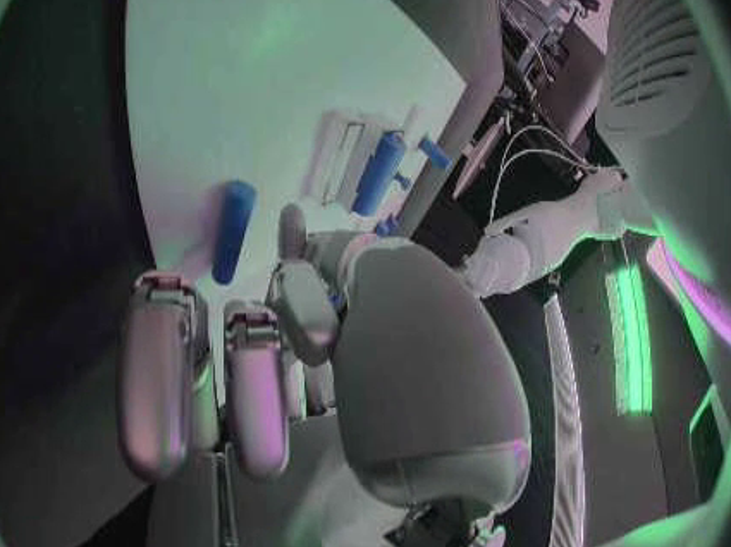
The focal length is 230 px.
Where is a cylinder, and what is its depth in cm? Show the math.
Pixel: (231, 231)
Opposite edges: (220, 285), (241, 182)
Size in the image = sqrt((241 - 220)^2 + (285 - 182)^2) = 105 px
True size: about 5.3 cm
Depth = focal length * true size / size in the image = 230 * 5.3 / 105 = 11.6 cm
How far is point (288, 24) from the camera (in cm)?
7.5
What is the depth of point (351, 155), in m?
0.155
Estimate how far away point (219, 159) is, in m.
0.094
